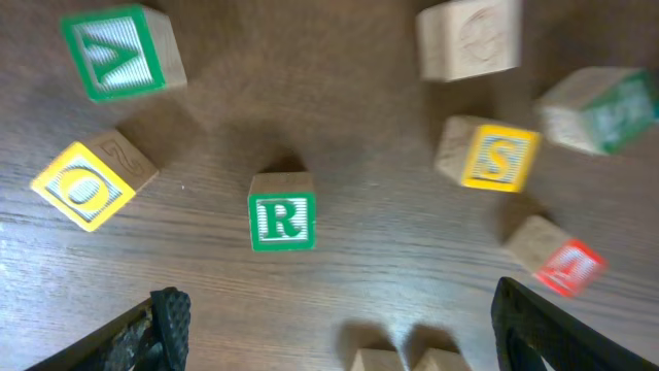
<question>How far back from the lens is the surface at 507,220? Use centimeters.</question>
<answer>20.7 cm.</answer>
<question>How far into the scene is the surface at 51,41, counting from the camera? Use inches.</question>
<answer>5.8 in.</answer>
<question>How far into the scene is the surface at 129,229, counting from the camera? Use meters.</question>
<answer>0.182 m.</answer>
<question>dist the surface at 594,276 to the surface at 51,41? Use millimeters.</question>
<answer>344 mm.</answer>
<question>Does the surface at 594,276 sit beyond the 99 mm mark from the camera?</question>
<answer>Yes.</answer>
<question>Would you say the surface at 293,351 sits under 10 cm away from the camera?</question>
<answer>No.</answer>
